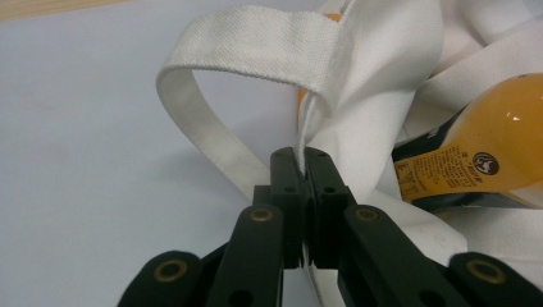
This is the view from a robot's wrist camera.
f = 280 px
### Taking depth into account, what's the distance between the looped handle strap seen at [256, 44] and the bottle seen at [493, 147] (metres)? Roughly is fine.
0.11

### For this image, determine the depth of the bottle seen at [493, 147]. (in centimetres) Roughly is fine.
11

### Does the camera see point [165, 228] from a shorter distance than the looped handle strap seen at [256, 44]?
nope

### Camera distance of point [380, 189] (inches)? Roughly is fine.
7

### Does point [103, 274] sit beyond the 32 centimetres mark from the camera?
nope

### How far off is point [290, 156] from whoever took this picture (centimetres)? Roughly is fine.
11

